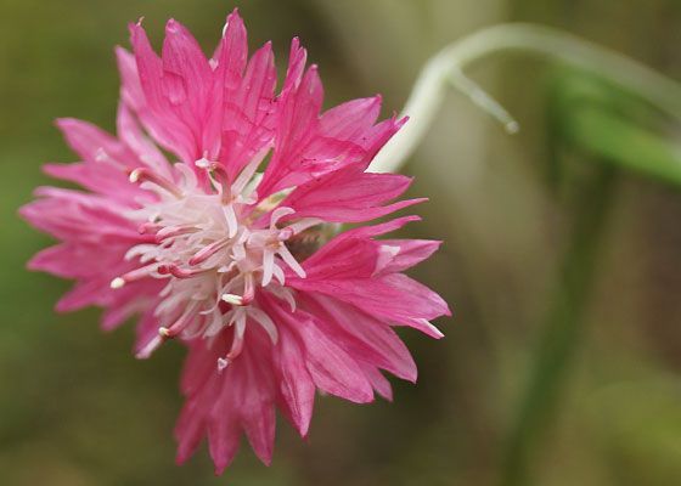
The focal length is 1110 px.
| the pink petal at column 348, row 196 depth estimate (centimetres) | 9.4 |
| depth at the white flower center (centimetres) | 9.8 |
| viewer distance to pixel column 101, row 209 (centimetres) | 10.7 |
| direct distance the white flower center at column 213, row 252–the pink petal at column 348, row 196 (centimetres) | 1.3 |
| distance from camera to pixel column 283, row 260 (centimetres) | 9.8 |
